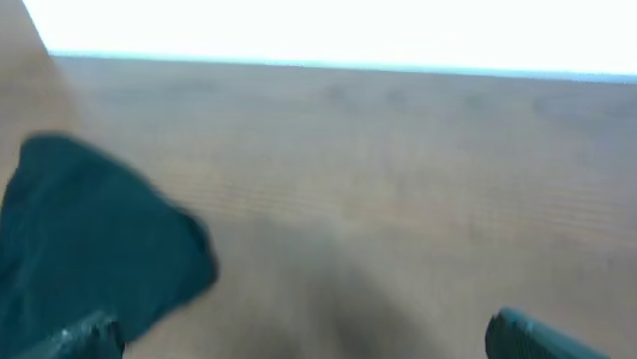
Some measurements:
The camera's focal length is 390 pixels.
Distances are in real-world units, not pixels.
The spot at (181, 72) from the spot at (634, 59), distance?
70.1cm
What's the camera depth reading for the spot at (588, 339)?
31.9cm
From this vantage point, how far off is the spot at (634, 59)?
60.3cm
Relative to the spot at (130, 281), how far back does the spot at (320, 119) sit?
24.0cm
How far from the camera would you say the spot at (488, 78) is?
62.4cm
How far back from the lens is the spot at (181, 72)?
63.8cm
